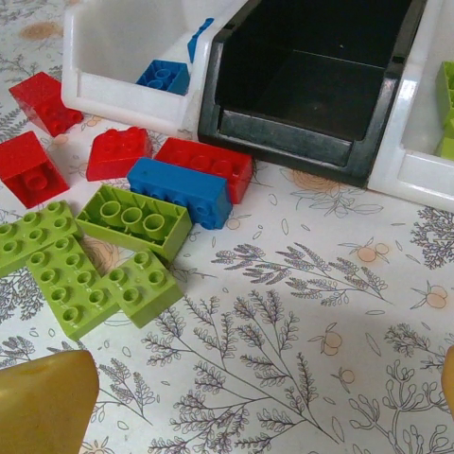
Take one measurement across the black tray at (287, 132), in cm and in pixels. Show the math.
True size ≈ 12.2 cm
Edge pixels: (209, 42), (395, 94)
Size in the image = sqrt((395 - 209)^2 + (94 - 42)^2) = 193 px
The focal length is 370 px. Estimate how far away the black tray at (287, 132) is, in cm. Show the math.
Distance from the camera = focal length * true size / size in the image = 370 * 12.2 / 193 = 23.4 cm
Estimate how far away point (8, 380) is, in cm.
7.3
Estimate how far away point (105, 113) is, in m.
0.281
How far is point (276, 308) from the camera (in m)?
0.216
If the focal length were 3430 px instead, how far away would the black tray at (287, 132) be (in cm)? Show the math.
Distance from the camera = focal length * true size / size in the image = 3430 * 12.2 / 193 = 216.8 cm
